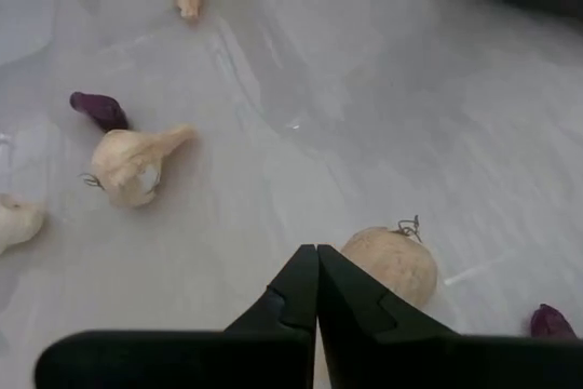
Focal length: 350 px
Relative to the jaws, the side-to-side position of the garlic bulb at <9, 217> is 7 inches to the left.
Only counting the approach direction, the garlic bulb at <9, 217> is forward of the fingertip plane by 4 inches.
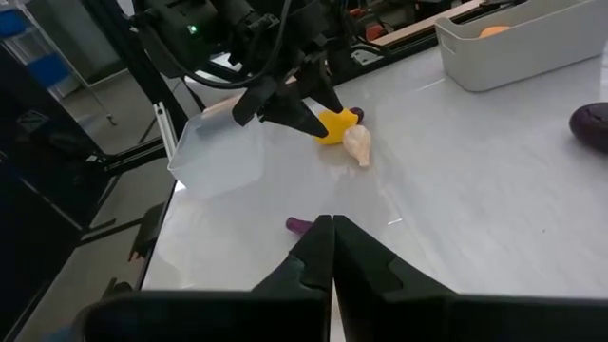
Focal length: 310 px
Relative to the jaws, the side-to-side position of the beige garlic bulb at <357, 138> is 2 inches to the right.
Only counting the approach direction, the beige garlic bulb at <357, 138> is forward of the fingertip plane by 12 inches.
